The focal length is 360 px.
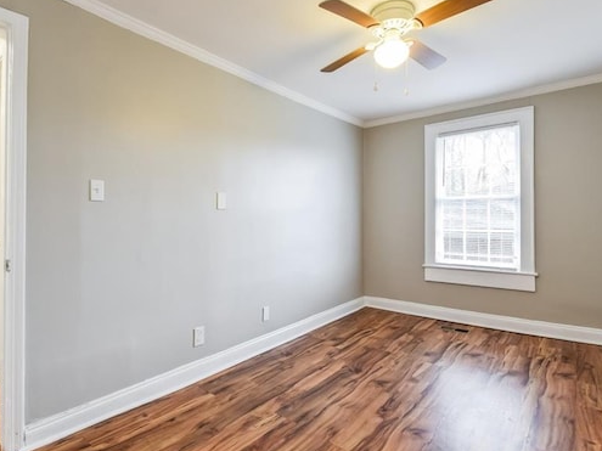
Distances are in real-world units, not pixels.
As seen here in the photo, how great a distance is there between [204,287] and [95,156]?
1.19 meters

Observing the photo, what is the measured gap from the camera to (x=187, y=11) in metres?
2.15

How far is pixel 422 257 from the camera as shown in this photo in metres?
4.40

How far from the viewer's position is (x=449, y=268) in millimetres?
4208

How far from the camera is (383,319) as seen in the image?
4255 millimetres

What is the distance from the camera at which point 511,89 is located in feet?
12.2

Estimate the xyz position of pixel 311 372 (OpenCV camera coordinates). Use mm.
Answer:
(76, 1151, 2790)

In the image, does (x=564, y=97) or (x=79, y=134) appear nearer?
(x=79, y=134)

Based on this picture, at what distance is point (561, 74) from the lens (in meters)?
3.40

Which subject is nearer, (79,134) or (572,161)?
(79,134)

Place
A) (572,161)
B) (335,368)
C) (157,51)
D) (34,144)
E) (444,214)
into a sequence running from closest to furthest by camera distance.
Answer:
(34,144)
(157,51)
(335,368)
(572,161)
(444,214)

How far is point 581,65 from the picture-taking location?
3.20 metres

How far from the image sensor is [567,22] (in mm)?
2458

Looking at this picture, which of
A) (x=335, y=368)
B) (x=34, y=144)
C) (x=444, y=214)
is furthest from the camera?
(x=444, y=214)

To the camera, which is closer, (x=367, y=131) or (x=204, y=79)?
(x=204, y=79)

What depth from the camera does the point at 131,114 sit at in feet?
7.23

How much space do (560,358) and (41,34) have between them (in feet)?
14.3

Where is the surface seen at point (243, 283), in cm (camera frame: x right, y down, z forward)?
(-49, 50, 299)

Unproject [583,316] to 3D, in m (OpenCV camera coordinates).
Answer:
(2.65, 0.87, 3.57)

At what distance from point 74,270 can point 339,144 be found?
324cm

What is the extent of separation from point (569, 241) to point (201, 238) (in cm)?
347

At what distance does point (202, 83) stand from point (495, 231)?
334 cm

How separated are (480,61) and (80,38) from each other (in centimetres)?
293
